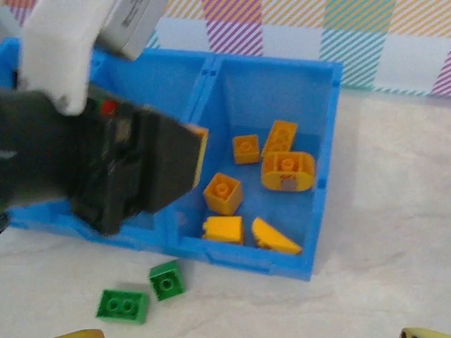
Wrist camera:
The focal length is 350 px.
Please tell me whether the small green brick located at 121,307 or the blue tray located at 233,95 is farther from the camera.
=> The blue tray.
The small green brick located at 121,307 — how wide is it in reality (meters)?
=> 0.031 meters.
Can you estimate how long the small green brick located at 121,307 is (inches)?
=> 2.1 inches.
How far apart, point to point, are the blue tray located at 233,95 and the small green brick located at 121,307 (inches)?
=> 11.6 inches.
